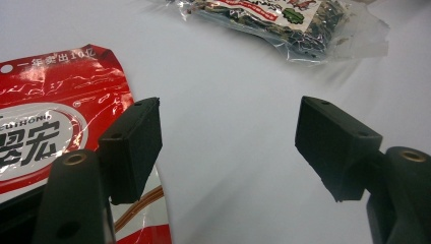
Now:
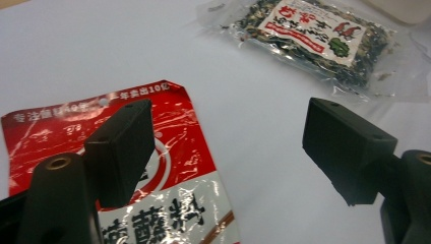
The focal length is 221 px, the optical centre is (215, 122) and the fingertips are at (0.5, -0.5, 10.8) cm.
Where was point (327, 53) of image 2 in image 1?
[281, 20]
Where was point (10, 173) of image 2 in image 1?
out of view
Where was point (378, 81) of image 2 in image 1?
[336, 46]
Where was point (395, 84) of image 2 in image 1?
[354, 47]
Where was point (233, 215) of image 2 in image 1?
[162, 190]
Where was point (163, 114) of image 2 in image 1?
[85, 83]
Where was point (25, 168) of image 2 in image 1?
out of view
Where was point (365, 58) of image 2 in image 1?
[321, 26]
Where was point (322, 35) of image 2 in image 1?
[275, 5]
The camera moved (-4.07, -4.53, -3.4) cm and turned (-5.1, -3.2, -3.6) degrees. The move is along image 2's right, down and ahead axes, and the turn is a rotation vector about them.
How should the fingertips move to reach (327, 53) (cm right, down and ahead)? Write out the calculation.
Match in image 1: (281, 20)
Lens distortion: small
Without the rotation = (281, 20) rotated by (5.1, 3.2, 3.6) degrees = (306, -2)
Disparity in y = -2 - 53 = -55 px
Pixels from centre = -2 - 122 = -124 px
Depth = (focal length × move down - pixels from centre × move ahead) / disparity = (221 × (-4.53) - (-124) × (-3.4)) / (-55) = (-1001.13 - 421.6) / (-55) = -1422.73 / (-55) = 25.9 cm
Right of the camera = (x - centre x) × depth / focal length = (327 - 215) × 25.9 / 221 = 13.1 cm
Down from the camera = (y - centre y) × depth / focal length = (53 - 122) × 25.9 / 221 = -8.1 cm
From the fingertips = (right, down, depth) - fingertips = (13.1, -8.1, 25.9) - (0.5, -0.5, 10.8) = (12.6, -7.6, 15.1) cm
Between the fingers? no
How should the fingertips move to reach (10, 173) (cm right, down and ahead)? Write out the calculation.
Match in image 1: out of view, so can't triangulate
Estimated depth ≈ 17.2 cm
Right of the camera = (x - centre x) × depth / focal length = (10 - 215) × 17.2 / 221 = -16.0 cm
Down from the camera = (y - centre y) × depth / focal length = (173 - 122) × 17.2 / 221 = 4.0 cm
From the fingertips = (right, down, depth) - fingertips = (-16.0, 4.0, 17.2) - (0.5, -0.5, 10.8) = (-16.5, 4.5, 6.4) cm
Between the fingers? no
